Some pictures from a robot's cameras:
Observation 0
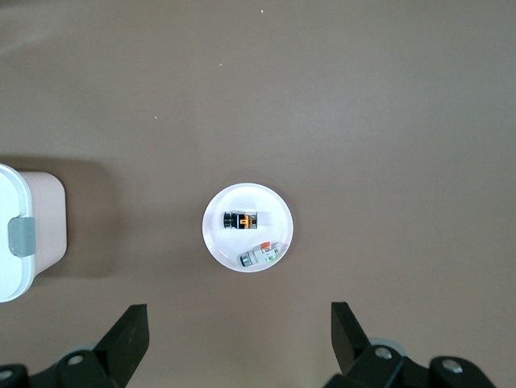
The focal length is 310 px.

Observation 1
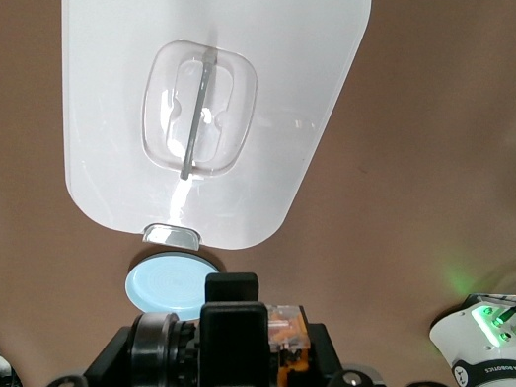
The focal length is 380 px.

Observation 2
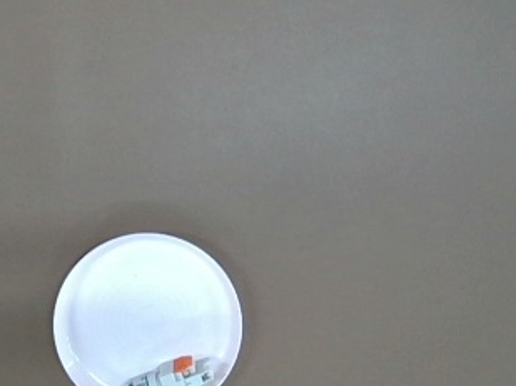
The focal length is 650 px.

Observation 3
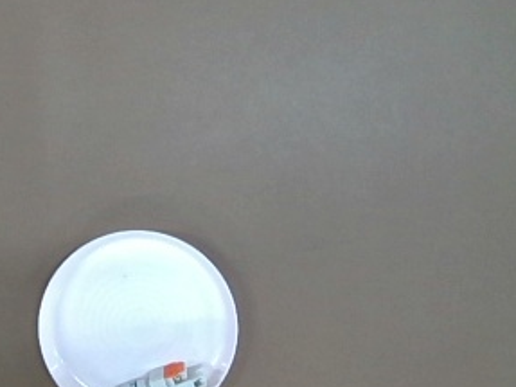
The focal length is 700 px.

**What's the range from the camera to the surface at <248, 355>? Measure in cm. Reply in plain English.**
Close to 65.5 cm.

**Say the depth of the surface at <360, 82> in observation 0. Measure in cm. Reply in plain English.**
Roughly 60.9 cm from the viewpoint.

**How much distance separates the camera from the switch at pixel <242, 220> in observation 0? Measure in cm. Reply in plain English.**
Depth: 63.7 cm.

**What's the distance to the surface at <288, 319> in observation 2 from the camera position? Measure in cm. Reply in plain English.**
65.4 cm or so.

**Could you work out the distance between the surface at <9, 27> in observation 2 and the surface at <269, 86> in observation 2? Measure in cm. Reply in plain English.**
~26.0 cm

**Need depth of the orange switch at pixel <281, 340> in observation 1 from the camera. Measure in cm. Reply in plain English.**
Roughly 13.4 cm from the viewpoint.

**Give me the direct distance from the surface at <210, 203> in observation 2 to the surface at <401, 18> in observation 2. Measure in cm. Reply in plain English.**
Close to 25.6 cm.

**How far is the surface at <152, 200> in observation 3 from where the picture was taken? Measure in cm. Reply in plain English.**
64.0 cm or so.

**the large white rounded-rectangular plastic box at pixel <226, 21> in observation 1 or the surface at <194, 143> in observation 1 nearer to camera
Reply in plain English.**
Looks like the large white rounded-rectangular plastic box at pixel <226, 21> in observation 1.

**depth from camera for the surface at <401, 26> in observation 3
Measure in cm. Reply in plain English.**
Approximately 65.9 cm.

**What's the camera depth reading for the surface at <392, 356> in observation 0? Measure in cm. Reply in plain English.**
It's roughly 10.1 cm from the lens.

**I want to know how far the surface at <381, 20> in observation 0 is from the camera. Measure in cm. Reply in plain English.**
Roughly 59.4 cm from the viewpoint.

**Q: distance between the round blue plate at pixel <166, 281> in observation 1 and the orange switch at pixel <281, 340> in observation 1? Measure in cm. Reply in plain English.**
59.2 cm or so.

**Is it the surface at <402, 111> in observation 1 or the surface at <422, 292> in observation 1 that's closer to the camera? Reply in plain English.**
The surface at <402, 111> in observation 1 is nearer the lens.

